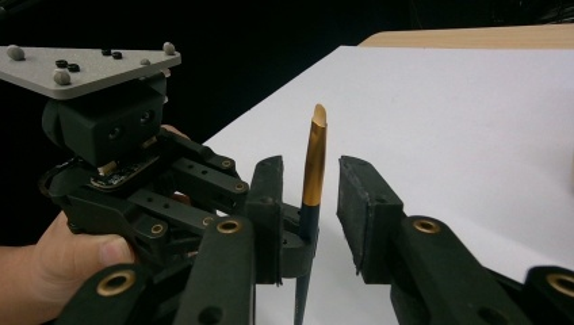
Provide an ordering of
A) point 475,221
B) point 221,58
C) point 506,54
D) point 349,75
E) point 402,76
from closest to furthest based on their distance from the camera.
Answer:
point 475,221 < point 506,54 < point 402,76 < point 349,75 < point 221,58

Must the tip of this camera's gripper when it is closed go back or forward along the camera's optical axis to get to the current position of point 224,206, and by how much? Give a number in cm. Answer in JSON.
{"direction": "forward", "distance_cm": 4.7}

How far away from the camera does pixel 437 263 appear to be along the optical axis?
0.055 metres

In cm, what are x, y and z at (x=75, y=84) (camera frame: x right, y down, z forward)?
(-8.6, -3.1, 11.8)

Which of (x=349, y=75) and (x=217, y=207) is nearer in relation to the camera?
(x=217, y=207)

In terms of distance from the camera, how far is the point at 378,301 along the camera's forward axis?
8.13 inches

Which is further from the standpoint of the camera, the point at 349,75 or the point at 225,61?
the point at 225,61

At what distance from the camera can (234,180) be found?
0.525 feet

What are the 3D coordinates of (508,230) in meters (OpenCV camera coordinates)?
(0.155, 0.048, 0.205)

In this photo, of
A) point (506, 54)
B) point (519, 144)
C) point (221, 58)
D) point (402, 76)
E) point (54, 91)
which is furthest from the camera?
point (221, 58)

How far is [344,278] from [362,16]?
151.0 cm

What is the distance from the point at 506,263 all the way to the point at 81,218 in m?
0.251

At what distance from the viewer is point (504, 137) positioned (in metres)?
0.267

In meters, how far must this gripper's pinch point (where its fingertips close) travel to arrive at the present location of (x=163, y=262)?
0.074

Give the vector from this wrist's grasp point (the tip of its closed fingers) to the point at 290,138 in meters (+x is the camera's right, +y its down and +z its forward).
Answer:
(-0.003, -0.040, 0.310)

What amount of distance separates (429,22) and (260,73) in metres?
0.933

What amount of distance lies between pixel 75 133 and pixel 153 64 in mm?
47

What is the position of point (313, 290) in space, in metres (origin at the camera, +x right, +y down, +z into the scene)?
(0.021, 0.102, 0.233)

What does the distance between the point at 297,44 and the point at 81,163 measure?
129.4 cm

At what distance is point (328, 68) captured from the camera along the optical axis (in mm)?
561

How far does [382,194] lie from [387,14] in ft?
5.300

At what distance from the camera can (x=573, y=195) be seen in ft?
0.671

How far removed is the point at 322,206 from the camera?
0.297m

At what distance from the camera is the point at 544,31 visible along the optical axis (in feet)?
1.302

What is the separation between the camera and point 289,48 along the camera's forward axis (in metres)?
1.293

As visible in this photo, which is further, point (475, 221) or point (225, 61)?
point (225, 61)

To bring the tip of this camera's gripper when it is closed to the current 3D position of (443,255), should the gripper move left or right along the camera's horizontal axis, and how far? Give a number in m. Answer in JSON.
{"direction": "right", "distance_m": 0.021}
